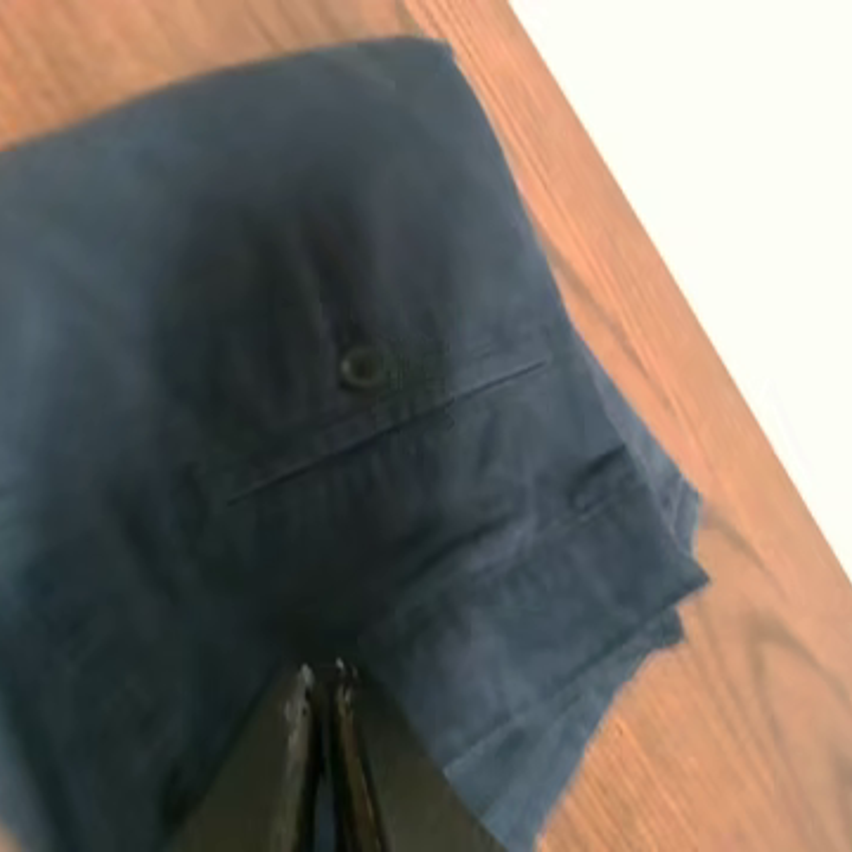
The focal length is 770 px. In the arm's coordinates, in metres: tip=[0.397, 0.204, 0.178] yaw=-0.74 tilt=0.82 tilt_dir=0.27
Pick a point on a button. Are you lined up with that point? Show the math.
Button: pixel (363, 365)
Where the gripper would land if it went straight down: (66, 635)
Gap right in the picture ≈ 0.075 m
Gap up in the picture ≈ 0.082 m
Picture right, in the arm's axes = (cos(yaw), sin(yaw)) = (cos(-0.74), sin(-0.74)) = (0.738, -0.674)
Picture up, in the arm's axes = (-sin(yaw), cos(yaw)) = (0.674, 0.738)
Move = gap right * picture right + gap up * picture up = 0.075 * (0.738, -0.674) + 0.082 * (0.674, 0.738) = (0.111, 0.010) m
Goal = tip + move = (0.397, 0.204) + (0.111, 0.010) = (0.508, 0.214) m
Distance to move = sqrt(0.111^2 + 0.010^2) = 0.111 m
Lined up (within 0.02 m)? 0.111 >= 0.02, so no
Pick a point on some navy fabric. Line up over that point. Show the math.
Navy fabric: pixel (60, 403)
Where the gripper would land if it went straight down: (66, 635)
Gap right in the picture ≈ -0.011 m
Gap up in the picture ≈ 0.063 m
Picture right, in the arm's axes = (cos(yaw), sin(yaw)) = (cos(-0.74), sin(-0.74)) = (0.738, -0.674)
Picture up, in the arm's axes = (-sin(yaw), cos(yaw)) = (0.674, 0.738)
Move = gap right * picture right + gap up * picture up = -0.011 * (0.738, -0.674) + 0.063 * (0.674, 0.738) = (0.034, 0.054) m
Goal = tip + move = (0.397, 0.204) + (0.034, 0.054) = (0.431, 0.258) m
Distance to move = sqrt(0.034^2 + 0.054^2) = 0.064 m
Lined up before the move (within 0.02 m)? 0.064 >= 0.02, so no
